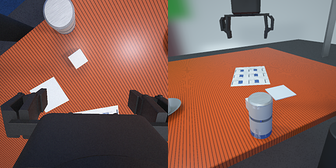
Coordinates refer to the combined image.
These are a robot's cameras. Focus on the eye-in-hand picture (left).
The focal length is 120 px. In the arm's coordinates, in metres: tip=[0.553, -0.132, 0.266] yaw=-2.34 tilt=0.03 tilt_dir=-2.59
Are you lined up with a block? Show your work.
Block: pixel (77, 58)
Spot straight below the gripper: (81, 66)
Offset right in the image ≈ -0.012 m
Offset up in the image ≈ 0.028 m
Image right, in the arm's axes = (cos(yaw), sin(yaw)) = (cos(-2.34), sin(-2.34)) = (-0.696, -0.718)
Image up, in the arm's axes = (-sin(yaw), cos(yaw)) = (0.718, -0.696)
Move = offset right × image right + offset up × image up = -0.012 × (-0.696, -0.718) + 0.028 × (0.718, -0.696) = (0.028, -0.011) m
Target = tip + move = (0.553, -0.132) + (0.028, -0.011) = (0.581, -0.143) m
Length of the move = √(0.028² + (-0.011)²) = 0.030 m
Lined up (within 0.02 m)? 0.030 ≥ 0.02, so no
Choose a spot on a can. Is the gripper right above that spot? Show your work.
Can: pixel (60, 15)
Spot straight below the gripper: (81, 66)
Offset right in the image ≈ -0.050 m
Offset up in the image ≈ 0.125 m
Image right, in the arm's axes = (cos(yaw), sin(yaw)) = (cos(-2.34), sin(-2.34)) = (-0.696, -0.718)
Image up, in the arm's axes = (-sin(yaw), cos(yaw)) = (0.718, -0.696)
Move = offset right × image right + offset up × image up = -0.050 × (-0.696, -0.718) + 0.125 × (0.718, -0.696) = (0.125, -0.051) m
Target = tip + move = (0.553, -0.132) + (0.125, -0.051) = (0.678, -0.183) m
Length of the move = √(0.125² + (-0.051)²) = 0.135 m
Lined up (within 0.02 m)? 0.135 ≥ 0.02, so no
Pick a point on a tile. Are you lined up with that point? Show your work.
Tile: pixel (53, 93)
Spot straight below the gripper: (81, 66)
Offset right in the image ≈ -0.101 m
Offset up in the image ≈ -0.100 m
Image right, in the arm's axes = (cos(yaw), sin(yaw)) = (cos(-2.34), sin(-2.34)) = (-0.696, -0.718)
Image up, in the arm's axes = (-sin(yaw), cos(yaw)) = (0.718, -0.696)
Move = offset right × image right + offset up × image up = -0.101 × (-0.696, -0.718) + (-0.100) × (0.718, -0.696) = (-0.002, 0.142) m
Target = tip + move = (0.553, -0.132) + (-0.002, 0.142) = (0.551, 0.010) m
Length of the move = √((-0.002)² + 0.142²) = 0.142 m
Lined up (within 0.02 m)? 0.142 ≥ 0.02, so no
